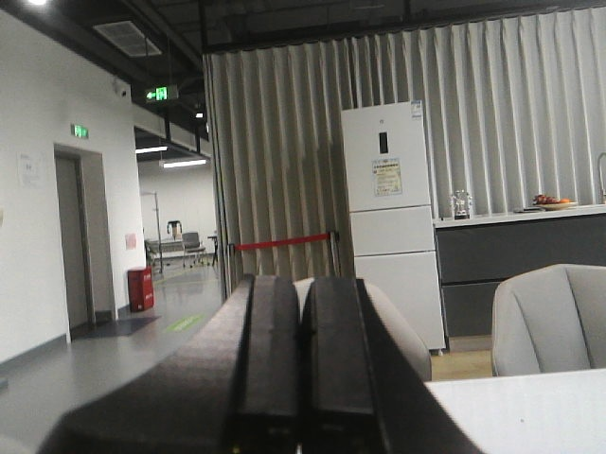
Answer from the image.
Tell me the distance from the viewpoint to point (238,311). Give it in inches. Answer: Maybe 3.7 in.
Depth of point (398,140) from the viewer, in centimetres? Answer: About 325.7 cm.
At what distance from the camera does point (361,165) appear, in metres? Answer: That's 3.297 m.
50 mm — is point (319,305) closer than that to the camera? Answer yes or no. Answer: No.
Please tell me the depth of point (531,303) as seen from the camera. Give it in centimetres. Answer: Around 108.2 cm.
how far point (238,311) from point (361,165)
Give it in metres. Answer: approx 3.247 m
